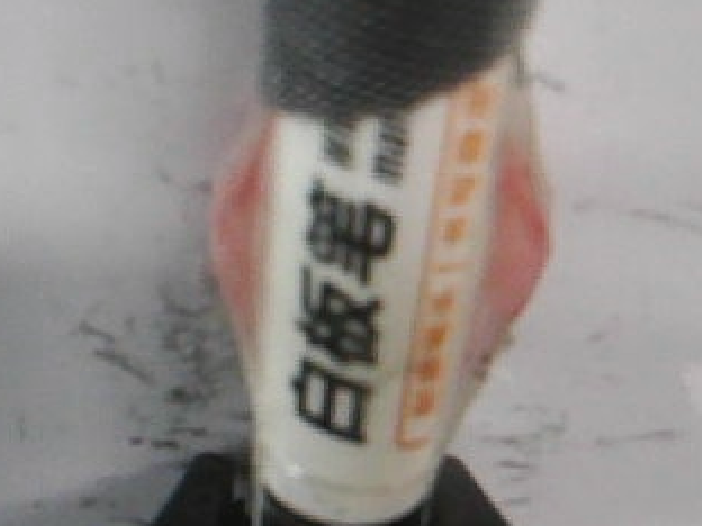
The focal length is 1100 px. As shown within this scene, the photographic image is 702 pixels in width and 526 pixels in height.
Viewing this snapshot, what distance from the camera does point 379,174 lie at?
73 mm

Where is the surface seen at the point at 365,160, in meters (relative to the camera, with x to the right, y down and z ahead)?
(0.001, -0.007, 0.073)

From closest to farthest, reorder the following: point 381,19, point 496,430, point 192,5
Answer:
point 381,19, point 192,5, point 496,430

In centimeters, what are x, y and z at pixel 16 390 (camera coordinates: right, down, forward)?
(-3.5, 1.3, 11.6)

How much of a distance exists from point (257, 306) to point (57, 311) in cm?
3.4

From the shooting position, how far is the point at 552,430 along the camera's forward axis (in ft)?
0.390

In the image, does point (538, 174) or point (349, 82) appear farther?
point (538, 174)

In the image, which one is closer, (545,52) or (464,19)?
(464,19)

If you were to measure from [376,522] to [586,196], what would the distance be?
0.036 meters

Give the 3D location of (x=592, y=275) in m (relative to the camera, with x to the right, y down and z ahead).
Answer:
(0.024, 0.001, 0.108)

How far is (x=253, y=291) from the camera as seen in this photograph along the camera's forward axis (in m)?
0.085

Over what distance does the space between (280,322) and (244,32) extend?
0.028 meters

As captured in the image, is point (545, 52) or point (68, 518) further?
point (68, 518)

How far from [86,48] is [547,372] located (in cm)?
5.6

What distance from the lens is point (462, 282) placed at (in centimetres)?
8.0

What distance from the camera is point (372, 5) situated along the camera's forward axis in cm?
6.7

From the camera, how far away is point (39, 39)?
95 millimetres

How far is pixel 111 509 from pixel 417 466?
5.0cm

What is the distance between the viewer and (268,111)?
7.6 centimetres

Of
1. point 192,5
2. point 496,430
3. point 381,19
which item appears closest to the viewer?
point 381,19

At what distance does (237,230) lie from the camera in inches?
3.43

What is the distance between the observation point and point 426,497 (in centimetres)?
9.5
